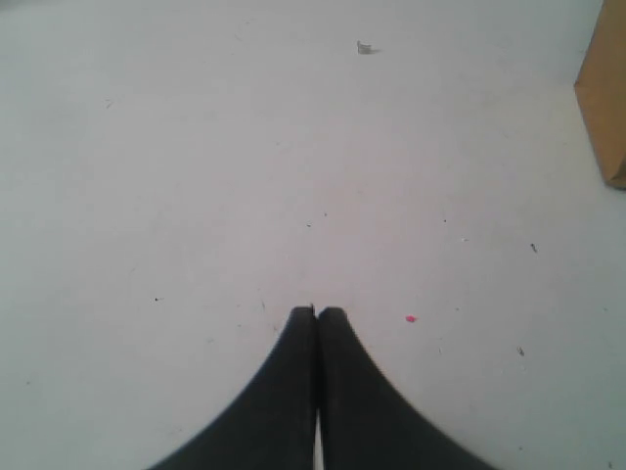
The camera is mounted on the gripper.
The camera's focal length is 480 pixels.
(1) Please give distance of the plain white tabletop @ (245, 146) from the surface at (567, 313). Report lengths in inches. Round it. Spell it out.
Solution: nine inches
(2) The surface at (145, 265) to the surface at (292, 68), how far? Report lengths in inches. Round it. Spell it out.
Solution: nine inches
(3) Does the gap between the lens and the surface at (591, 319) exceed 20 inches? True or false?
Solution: false
